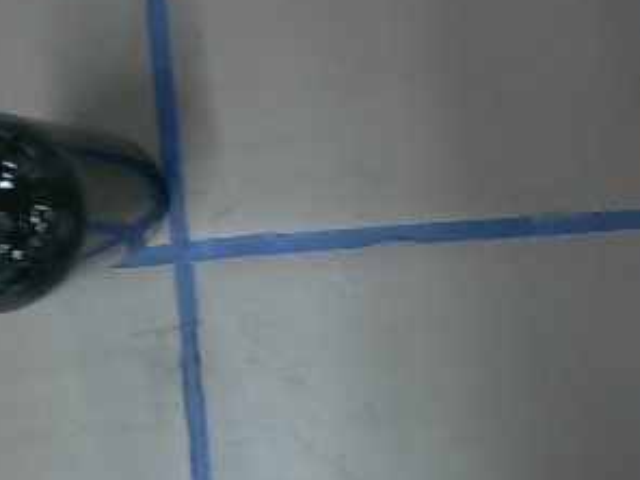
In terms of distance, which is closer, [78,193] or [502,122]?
[78,193]

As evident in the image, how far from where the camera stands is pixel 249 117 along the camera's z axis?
1.628 ft

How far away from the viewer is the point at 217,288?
0.504 metres

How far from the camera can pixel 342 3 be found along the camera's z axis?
1.604 ft

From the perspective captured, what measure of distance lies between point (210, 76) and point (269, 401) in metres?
0.165

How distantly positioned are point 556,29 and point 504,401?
0.185 meters

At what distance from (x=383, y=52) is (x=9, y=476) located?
0.945 feet

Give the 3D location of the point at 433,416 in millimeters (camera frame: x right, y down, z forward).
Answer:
(57, 89, 503)

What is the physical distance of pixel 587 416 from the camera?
498 mm

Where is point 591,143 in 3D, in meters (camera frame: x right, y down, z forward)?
(0.133, -0.047, 0.487)

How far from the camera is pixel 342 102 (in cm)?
49.3

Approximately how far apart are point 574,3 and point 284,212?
0.174m

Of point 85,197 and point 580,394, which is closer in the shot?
point 85,197

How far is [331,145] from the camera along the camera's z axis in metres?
0.495

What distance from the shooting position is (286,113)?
495mm

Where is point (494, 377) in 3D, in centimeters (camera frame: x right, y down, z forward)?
(8.7, 6.9, 49.9)

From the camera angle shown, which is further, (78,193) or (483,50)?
(483,50)

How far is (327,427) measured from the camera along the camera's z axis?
50.6cm

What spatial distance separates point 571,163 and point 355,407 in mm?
162

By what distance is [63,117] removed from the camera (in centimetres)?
50.2

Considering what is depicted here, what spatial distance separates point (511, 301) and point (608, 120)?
0.101 meters
